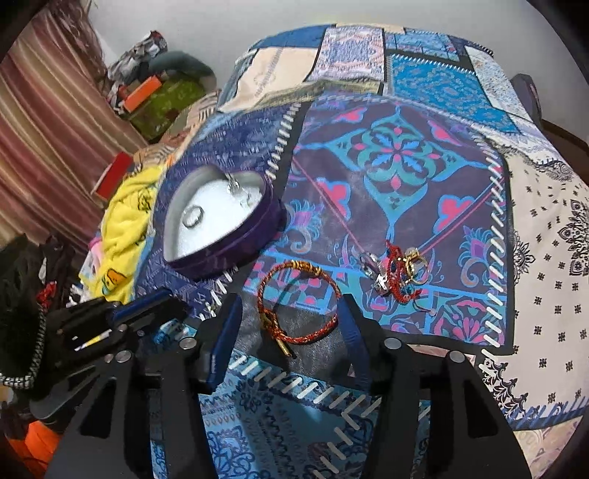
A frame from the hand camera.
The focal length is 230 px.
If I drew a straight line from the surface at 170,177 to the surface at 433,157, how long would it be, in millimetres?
309
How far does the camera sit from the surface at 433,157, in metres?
0.144
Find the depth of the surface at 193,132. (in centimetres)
52.7
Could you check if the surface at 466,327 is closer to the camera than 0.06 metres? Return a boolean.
False
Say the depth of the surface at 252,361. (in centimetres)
13.3
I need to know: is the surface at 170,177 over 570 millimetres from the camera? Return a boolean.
False
